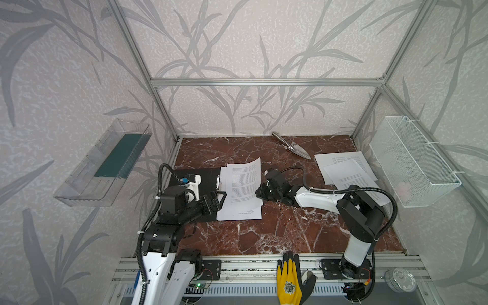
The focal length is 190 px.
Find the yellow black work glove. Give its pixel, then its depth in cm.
(291, 289), 69.4 cm
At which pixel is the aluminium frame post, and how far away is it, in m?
(170, 126), 1.174 m
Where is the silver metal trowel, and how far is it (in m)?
(292, 146), 1.176 m
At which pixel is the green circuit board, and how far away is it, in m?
(199, 286), 0.722 m
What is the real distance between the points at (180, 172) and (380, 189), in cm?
96.1
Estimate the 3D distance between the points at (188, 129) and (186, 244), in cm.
70.8
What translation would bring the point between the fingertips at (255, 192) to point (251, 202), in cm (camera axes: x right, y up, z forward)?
-2.3, -5.9, 2.7
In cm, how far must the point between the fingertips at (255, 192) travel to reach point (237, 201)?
11.1
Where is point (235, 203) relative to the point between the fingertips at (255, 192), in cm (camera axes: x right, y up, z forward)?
-10.1, -6.0, 2.7
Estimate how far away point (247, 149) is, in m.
1.180
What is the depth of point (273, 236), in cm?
84.5
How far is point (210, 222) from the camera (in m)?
0.878
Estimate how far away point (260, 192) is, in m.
0.805
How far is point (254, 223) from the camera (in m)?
0.880
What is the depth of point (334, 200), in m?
0.527
